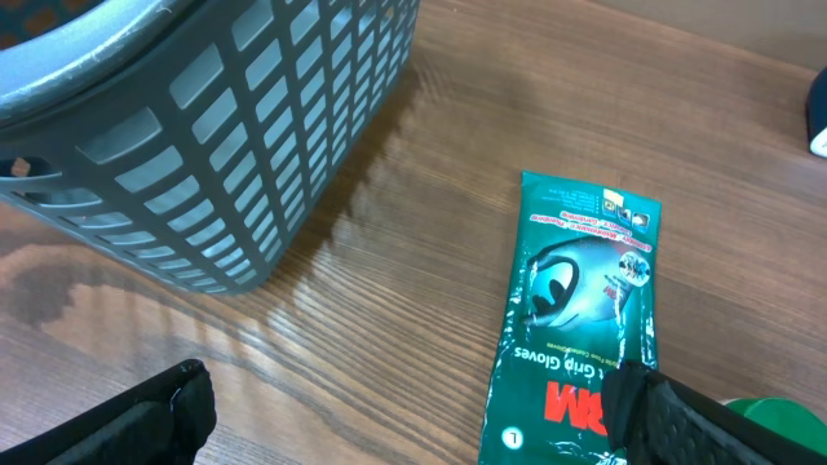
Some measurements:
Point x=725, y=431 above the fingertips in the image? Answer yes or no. no
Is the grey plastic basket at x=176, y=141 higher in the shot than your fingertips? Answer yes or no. yes
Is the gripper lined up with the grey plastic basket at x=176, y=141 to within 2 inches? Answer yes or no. no
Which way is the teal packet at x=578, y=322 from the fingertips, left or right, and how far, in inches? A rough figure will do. right by 5
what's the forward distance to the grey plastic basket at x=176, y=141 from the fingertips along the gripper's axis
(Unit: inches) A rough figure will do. 4
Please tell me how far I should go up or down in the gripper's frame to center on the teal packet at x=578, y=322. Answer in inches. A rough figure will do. down by 6
